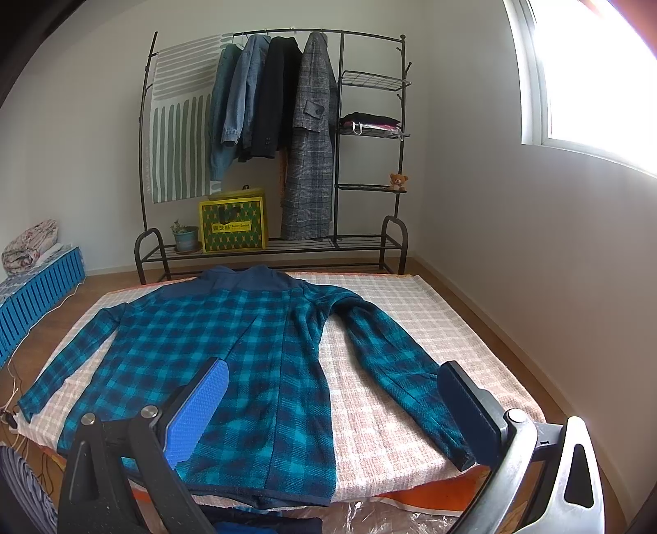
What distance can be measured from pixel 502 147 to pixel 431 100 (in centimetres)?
75.5

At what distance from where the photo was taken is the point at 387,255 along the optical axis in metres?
1.673

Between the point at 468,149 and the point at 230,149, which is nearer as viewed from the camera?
the point at 230,149

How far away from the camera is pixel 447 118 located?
1.206m

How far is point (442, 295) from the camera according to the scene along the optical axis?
1.367m

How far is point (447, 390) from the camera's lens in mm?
89

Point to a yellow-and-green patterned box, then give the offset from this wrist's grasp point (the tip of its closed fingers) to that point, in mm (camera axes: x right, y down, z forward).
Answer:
(232,226), offset (-474, -322, 1001)

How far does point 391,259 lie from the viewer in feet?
5.515

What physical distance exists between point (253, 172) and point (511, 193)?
1.333 m

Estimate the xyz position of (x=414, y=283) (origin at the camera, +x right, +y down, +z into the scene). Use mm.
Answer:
(276, -9, 800)

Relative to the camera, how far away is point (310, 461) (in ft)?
0.853

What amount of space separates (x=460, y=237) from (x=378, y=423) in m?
1.296

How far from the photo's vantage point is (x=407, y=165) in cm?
156.4

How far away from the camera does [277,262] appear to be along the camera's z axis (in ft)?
5.373

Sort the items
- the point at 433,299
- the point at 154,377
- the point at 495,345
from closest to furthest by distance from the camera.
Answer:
the point at 154,377 → the point at 433,299 → the point at 495,345

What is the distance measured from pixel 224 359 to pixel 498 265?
1.217m

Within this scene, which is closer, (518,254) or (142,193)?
(518,254)

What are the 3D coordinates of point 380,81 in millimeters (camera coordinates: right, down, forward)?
(261, -1077, 993)
